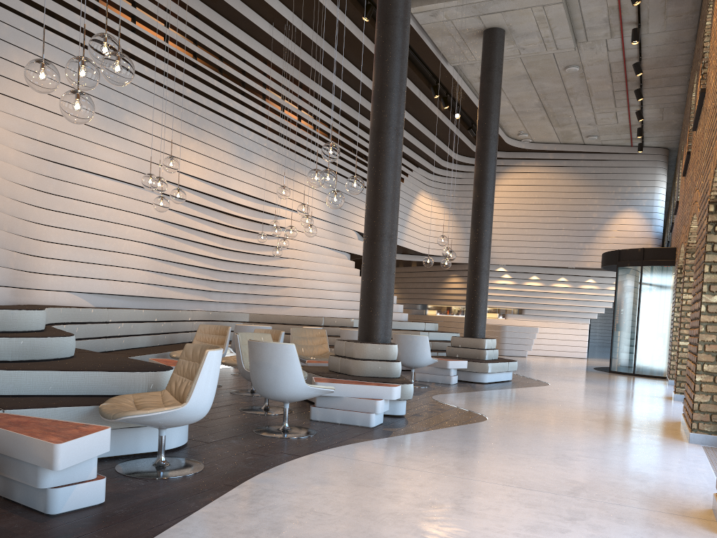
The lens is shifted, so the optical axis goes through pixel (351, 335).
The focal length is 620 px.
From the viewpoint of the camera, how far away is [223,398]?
22.3 ft

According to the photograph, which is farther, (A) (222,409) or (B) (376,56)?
(B) (376,56)

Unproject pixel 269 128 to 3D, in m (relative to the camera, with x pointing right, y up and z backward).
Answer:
(-1.43, 3.62, -10.78)

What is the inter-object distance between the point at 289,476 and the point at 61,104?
239 centimetres

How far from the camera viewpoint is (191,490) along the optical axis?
3.40 metres

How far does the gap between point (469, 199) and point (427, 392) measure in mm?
11441

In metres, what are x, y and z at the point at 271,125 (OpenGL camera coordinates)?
(-1.39, 3.66, -10.71)

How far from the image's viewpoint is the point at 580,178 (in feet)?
58.2

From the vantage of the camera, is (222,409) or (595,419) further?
(595,419)

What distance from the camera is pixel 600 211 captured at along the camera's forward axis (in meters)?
17.7

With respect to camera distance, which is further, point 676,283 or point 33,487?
point 676,283

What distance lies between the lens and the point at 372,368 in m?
6.51

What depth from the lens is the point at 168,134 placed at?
27.9 feet

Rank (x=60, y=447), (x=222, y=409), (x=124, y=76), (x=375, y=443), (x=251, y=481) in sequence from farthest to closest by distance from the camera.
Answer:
1. (x=222, y=409)
2. (x=375, y=443)
3. (x=251, y=481)
4. (x=124, y=76)
5. (x=60, y=447)

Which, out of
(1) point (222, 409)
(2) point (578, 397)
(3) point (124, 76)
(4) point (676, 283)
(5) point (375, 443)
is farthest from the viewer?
(4) point (676, 283)

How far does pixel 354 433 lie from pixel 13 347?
8.74ft

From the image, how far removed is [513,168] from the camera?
18.1 metres

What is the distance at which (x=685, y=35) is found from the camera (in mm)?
10690

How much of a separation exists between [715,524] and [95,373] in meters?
3.79

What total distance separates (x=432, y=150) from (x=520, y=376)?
25.9 ft

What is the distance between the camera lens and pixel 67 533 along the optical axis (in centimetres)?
269

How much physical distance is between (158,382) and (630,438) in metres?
4.24

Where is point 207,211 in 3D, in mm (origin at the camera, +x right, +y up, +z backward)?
(-2238, 1928, -9611)
